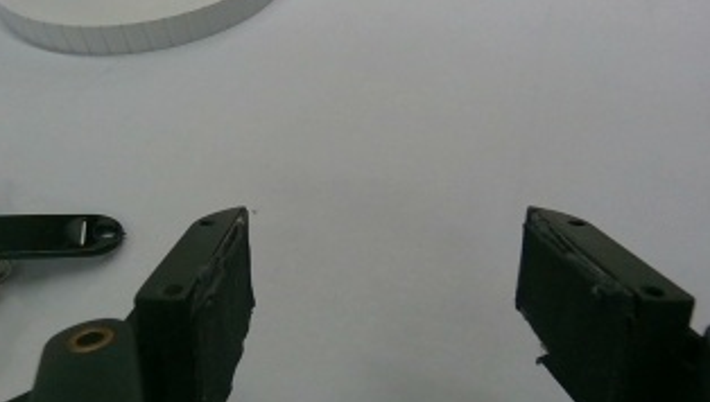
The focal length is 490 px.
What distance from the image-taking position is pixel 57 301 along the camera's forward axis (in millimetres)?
156

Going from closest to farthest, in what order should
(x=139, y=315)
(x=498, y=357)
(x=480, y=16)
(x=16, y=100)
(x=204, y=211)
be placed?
(x=139, y=315) < (x=498, y=357) < (x=204, y=211) < (x=16, y=100) < (x=480, y=16)

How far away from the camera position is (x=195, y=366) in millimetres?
68

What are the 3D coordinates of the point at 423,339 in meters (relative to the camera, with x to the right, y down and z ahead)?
(0.021, 0.042, 0.149)

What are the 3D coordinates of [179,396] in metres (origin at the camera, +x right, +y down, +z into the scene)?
(-0.025, 0.028, 0.068)

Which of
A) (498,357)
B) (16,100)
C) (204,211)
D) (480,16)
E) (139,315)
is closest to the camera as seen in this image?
(139,315)

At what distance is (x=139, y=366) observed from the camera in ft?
0.202

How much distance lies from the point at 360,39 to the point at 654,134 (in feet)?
0.457

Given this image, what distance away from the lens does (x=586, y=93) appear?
0.223 metres

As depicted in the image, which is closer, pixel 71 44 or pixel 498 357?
pixel 498 357

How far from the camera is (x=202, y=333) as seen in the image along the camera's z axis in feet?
0.229

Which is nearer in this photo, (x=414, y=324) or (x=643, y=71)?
(x=414, y=324)

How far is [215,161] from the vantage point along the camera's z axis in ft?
0.644

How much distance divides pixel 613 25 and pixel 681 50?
3.4 centimetres

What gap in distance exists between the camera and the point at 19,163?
0.641 feet

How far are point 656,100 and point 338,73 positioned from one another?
0.142 m

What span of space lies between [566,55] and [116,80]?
0.215 meters

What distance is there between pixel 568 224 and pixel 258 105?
6.23 inches

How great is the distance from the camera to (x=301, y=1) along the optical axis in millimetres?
273

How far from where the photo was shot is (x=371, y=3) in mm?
271

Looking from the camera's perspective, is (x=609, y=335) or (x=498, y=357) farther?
(x=498, y=357)

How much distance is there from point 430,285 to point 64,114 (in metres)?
0.176

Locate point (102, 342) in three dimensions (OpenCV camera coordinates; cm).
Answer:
(-3.4, 1.9, 6.5)
